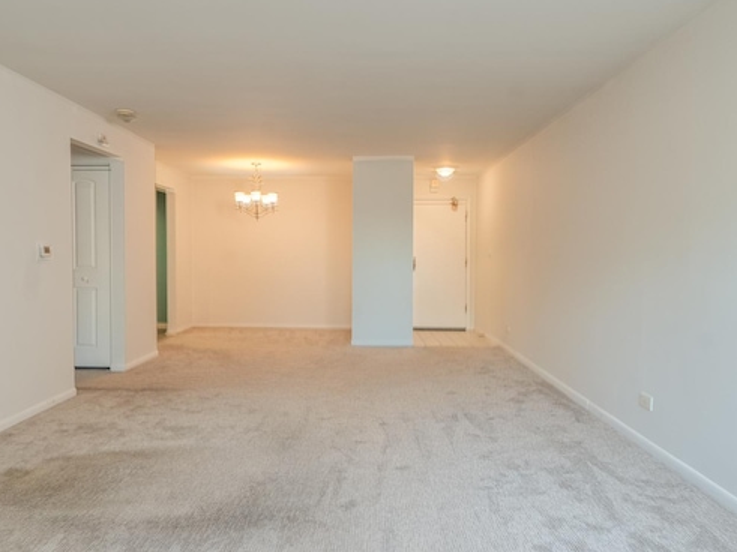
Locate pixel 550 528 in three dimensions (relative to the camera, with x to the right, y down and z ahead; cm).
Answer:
(78, 110, 228)

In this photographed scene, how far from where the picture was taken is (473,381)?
16.2 ft

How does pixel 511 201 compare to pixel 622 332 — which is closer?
pixel 622 332

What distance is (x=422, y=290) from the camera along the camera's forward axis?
829cm

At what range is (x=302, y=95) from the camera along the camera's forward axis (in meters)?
3.93

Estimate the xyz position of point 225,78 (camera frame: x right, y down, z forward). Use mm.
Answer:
(-993, -1368, 3554)

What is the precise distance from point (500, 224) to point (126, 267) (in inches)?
177

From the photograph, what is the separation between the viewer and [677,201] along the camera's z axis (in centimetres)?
292

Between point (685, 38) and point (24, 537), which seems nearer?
point (24, 537)

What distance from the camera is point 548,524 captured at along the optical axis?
2319 millimetres

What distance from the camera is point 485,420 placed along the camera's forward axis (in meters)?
3.77

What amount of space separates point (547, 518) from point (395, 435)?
1230 millimetres

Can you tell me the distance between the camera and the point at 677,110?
2.94m

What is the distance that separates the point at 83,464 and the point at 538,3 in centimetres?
345

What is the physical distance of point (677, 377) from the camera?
2924 mm

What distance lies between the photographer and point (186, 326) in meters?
8.06

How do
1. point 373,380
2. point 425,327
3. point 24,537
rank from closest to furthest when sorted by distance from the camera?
1. point 24,537
2. point 373,380
3. point 425,327

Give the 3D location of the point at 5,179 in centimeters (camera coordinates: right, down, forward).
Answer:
(-246, -65, 340)

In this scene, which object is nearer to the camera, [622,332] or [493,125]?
[622,332]

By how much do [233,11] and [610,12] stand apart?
1.92m

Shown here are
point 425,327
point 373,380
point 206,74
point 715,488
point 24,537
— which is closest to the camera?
point 24,537

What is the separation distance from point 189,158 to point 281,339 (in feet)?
8.83

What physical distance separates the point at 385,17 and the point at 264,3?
24.2 inches
